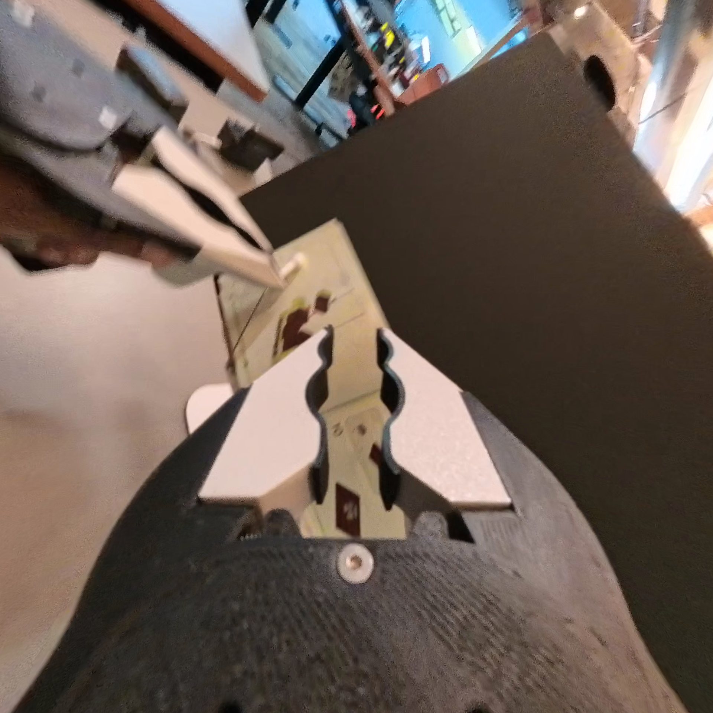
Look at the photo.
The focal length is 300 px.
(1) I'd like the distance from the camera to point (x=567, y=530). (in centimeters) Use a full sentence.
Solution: From the viewpoint of this photo, point (x=567, y=530) is 5.8 cm away.
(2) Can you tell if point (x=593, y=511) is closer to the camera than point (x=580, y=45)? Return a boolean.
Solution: True
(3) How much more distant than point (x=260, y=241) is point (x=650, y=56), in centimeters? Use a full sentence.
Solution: The additional distance from the camera to point (x=650, y=56), beyond point (x=260, y=241), is 341.2 cm.
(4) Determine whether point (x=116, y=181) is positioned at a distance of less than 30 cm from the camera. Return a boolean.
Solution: True
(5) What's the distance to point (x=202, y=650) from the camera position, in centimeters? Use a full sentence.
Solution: The camera is separated from point (x=202, y=650) by 4.1 cm.
